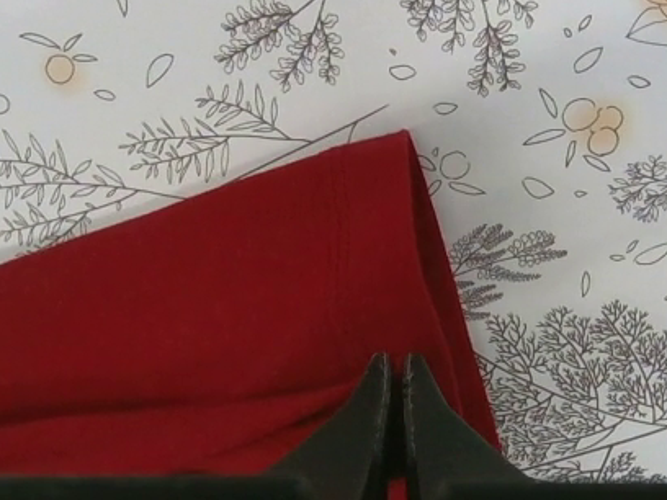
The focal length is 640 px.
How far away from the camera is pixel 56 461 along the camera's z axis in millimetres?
209

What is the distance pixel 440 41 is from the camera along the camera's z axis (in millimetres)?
175

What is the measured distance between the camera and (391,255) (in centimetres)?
18.0

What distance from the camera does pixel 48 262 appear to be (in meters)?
0.201

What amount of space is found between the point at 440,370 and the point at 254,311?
5.7 centimetres

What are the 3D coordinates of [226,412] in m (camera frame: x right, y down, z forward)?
(-0.033, 0.050, 0.199)

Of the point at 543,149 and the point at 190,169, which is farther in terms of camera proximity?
the point at 190,169

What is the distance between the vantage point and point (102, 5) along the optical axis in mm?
190

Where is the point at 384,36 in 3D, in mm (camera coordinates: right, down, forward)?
(14, -58, 178)

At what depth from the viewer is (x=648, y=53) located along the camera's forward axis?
16.5 cm

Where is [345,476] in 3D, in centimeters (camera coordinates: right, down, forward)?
(0.2, 2.8, 7.8)

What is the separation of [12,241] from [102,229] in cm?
3.4

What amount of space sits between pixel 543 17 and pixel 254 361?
0.414 feet

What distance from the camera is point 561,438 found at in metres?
0.192

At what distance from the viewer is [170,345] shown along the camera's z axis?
0.196 m

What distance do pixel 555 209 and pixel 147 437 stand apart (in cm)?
14.1

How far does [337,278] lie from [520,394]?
6.7 centimetres

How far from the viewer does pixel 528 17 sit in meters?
0.169

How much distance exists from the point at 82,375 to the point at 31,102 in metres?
0.082

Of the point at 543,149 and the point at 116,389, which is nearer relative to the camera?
the point at 543,149
